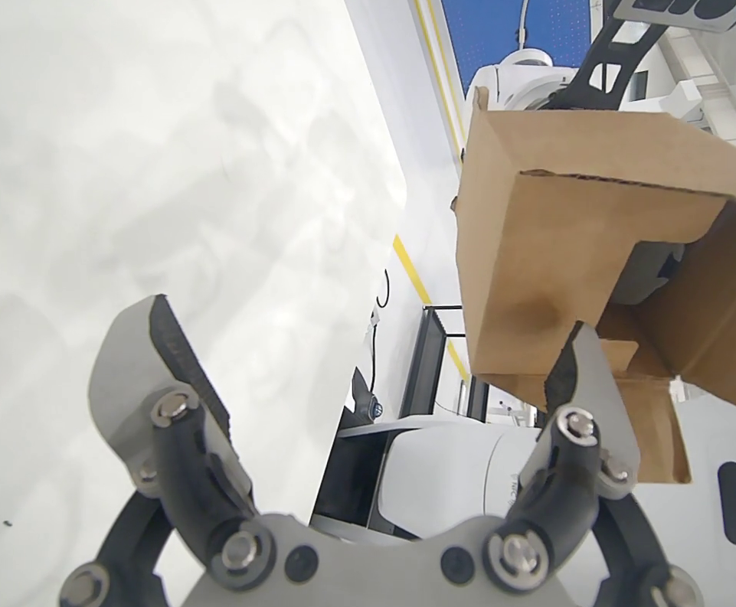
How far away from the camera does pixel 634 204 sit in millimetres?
94

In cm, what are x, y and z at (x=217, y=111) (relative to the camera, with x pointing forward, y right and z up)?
(29.9, -12.2, 15.6)

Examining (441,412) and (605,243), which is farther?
(441,412)

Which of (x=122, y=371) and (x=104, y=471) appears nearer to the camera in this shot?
(x=122, y=371)

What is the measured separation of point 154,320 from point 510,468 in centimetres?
49.5

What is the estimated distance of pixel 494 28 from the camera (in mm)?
2461

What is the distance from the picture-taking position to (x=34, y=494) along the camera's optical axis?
0.185 meters

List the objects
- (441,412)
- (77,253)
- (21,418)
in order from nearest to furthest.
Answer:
(21,418) < (77,253) < (441,412)

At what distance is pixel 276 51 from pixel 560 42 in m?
2.852

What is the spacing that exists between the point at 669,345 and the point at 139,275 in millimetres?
292

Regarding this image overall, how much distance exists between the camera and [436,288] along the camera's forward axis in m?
2.621

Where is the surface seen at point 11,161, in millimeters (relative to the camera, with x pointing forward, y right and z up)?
(180, -181, 72)

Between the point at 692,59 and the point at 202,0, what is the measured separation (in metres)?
6.826

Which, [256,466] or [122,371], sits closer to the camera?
[122,371]

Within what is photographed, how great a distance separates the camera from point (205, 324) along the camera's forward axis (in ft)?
0.947

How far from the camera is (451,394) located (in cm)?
267.3

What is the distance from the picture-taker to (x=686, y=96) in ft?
13.963

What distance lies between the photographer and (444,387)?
257.2cm

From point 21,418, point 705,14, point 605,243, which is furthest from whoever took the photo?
point 21,418

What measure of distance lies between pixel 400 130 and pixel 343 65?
1.946m

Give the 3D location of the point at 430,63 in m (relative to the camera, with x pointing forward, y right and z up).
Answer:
(2.749, 0.478, 1.830)

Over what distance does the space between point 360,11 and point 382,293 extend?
4.767ft

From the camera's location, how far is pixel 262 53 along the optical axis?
0.344 metres
